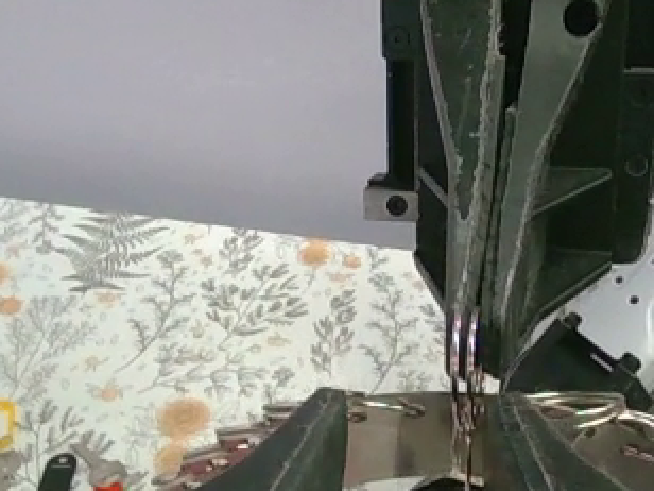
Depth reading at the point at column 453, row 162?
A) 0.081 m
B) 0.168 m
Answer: B) 0.168 m
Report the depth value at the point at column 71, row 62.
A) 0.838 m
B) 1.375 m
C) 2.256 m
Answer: A) 0.838 m
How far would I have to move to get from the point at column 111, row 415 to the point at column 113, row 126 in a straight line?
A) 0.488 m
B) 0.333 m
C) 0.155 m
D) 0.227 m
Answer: B) 0.333 m
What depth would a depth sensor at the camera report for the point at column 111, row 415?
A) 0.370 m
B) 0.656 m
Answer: B) 0.656 m
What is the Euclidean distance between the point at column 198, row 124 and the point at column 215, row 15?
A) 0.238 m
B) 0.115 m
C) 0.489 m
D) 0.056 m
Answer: B) 0.115 m
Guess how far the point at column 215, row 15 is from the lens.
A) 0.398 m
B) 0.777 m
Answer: B) 0.777 m
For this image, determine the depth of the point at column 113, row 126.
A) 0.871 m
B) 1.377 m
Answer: A) 0.871 m
